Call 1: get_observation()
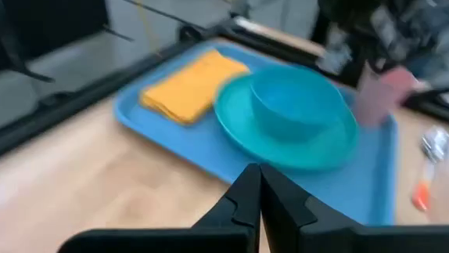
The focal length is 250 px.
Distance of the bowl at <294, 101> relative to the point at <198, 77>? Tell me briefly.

Best guess: 20 centimetres.

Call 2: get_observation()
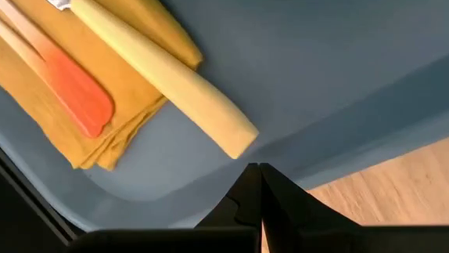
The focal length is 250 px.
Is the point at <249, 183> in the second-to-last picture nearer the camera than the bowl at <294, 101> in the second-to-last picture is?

Yes

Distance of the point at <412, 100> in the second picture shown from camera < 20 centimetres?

Yes

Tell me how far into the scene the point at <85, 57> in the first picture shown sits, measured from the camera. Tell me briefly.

It's about 202 centimetres away.

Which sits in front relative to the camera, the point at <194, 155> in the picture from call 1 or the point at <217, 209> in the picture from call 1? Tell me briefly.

The point at <217, 209> in the picture from call 1, I think.

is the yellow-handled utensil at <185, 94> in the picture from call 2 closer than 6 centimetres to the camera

No

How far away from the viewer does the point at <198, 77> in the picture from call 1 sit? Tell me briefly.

Approximately 52 centimetres.

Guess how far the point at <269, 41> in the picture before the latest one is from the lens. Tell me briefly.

About 69 centimetres from the camera.

